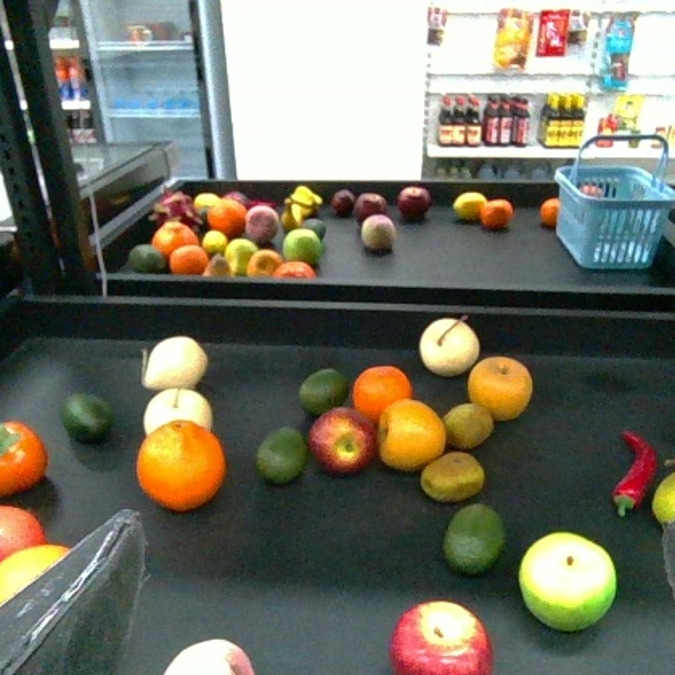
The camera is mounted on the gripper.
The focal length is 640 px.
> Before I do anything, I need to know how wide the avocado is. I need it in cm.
I'd say 5.5 cm.
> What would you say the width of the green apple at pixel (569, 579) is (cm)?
I'd put it at 8.5 cm.
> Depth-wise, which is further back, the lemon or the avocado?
It's the lemon.
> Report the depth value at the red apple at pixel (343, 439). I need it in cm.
About 74.7 cm from the camera.
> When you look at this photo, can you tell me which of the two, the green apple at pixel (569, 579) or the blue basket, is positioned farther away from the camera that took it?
I'd go with the blue basket.
